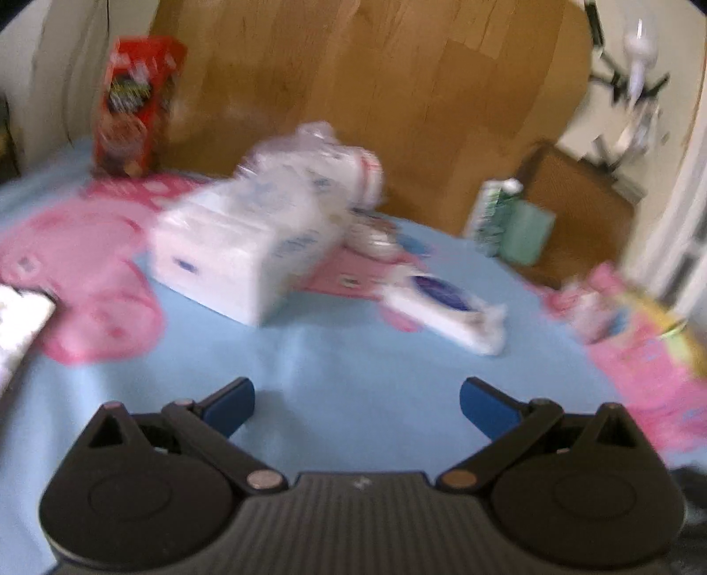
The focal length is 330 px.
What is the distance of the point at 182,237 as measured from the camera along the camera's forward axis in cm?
16.7

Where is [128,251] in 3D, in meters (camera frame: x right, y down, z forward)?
(-0.172, -0.039, 0.196)

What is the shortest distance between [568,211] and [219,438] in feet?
2.128

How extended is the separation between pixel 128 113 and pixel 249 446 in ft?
1.290

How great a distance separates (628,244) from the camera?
586mm

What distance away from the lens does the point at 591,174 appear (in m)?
0.483

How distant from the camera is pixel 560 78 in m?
0.384

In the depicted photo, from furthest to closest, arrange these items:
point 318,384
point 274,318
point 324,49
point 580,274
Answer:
point 580,274
point 324,49
point 274,318
point 318,384

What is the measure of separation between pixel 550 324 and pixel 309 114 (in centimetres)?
44.5

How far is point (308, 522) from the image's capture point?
1.81 inches

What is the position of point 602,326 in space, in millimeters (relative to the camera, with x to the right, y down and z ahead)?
(291, 28, 321)

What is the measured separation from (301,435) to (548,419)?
4.00 inches

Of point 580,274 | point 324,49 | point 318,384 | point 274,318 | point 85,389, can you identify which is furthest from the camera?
point 580,274

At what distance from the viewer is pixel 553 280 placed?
485mm

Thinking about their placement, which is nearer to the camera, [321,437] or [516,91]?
[321,437]

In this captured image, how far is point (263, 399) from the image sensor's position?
14.5cm

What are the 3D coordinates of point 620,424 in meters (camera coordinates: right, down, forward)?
(0.075, 0.035, 0.068)

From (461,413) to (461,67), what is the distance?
49.0 cm

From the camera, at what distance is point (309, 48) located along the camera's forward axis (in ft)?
1.253

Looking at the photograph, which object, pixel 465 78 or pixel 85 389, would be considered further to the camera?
pixel 465 78

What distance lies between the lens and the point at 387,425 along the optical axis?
15.6 cm

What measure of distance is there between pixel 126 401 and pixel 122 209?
22.0cm

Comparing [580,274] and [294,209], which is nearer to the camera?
[294,209]
